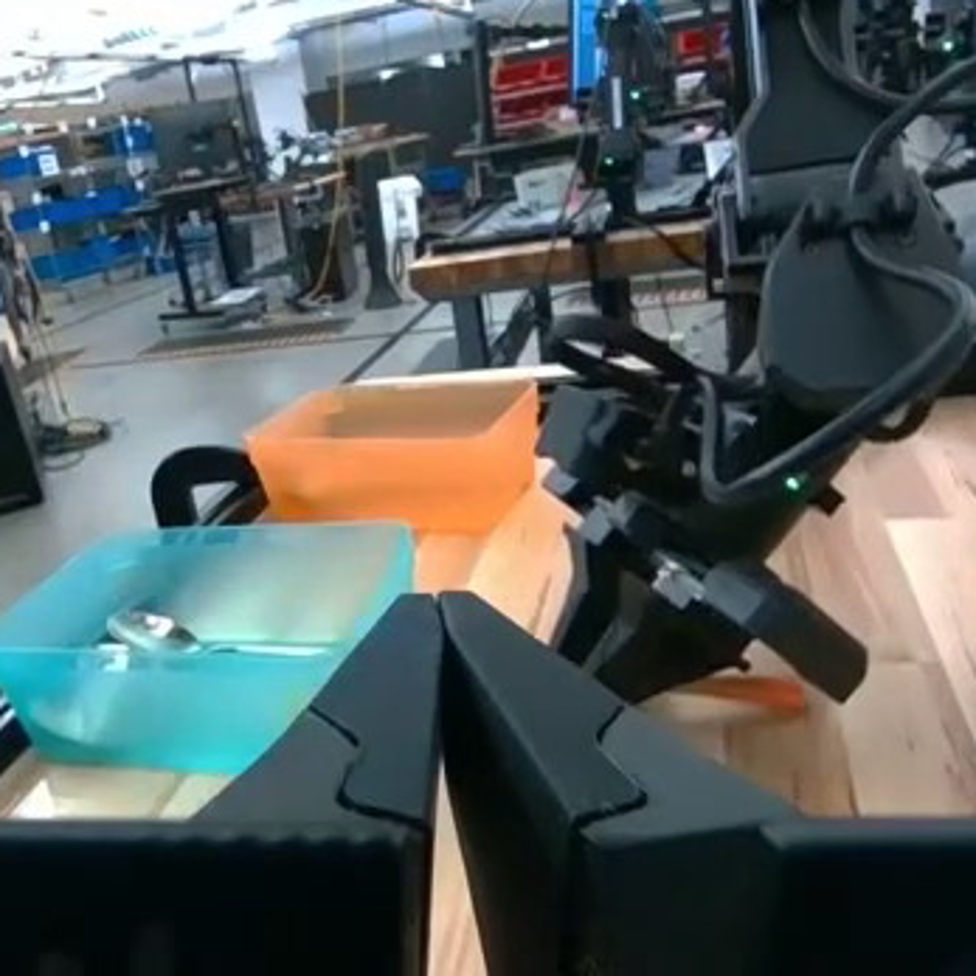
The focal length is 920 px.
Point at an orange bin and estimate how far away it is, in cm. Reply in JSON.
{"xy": [406, 454], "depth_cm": 57.7}
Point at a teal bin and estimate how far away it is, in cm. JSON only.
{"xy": [262, 586], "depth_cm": 49.1}
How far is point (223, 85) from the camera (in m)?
5.224
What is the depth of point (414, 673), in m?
0.081
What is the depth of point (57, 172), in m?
5.307
